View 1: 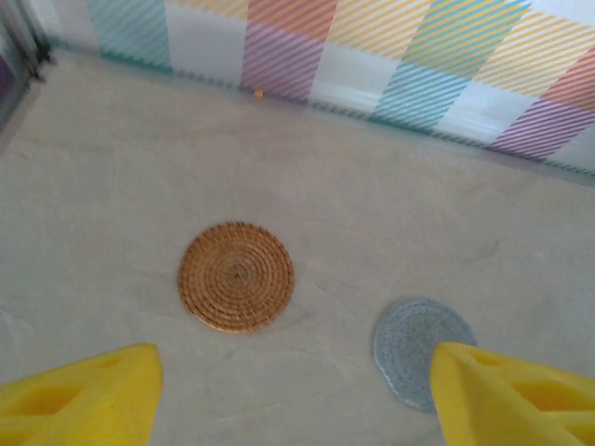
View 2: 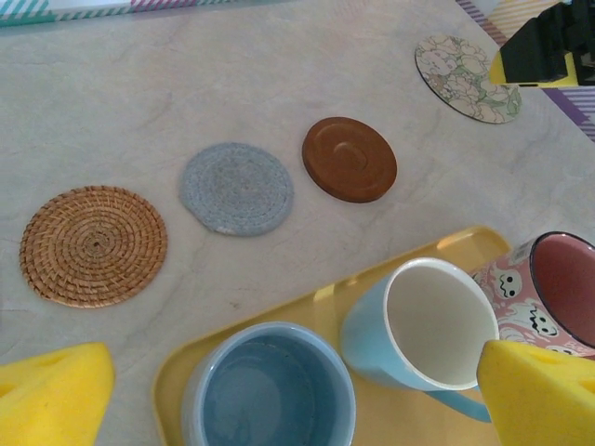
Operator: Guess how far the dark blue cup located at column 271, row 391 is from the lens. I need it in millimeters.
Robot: Approximately 273 mm
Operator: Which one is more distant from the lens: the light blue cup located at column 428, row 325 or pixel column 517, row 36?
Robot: Pixel column 517, row 36
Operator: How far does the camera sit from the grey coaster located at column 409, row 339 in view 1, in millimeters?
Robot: Approximately 348 mm
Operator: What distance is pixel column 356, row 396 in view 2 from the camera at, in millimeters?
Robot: Approximately 294 mm
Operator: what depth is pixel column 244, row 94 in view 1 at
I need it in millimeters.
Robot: Approximately 456 mm
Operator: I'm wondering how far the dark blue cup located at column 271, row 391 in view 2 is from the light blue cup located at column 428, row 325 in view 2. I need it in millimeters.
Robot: Approximately 132 mm
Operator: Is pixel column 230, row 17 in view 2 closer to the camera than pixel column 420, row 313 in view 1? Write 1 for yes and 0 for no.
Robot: 0
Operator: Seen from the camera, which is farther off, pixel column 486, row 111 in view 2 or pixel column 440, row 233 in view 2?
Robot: Pixel column 486, row 111 in view 2
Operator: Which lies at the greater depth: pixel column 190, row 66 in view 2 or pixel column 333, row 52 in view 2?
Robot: Pixel column 333, row 52 in view 2
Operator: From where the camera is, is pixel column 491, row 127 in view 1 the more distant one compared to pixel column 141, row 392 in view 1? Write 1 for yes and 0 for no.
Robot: 1
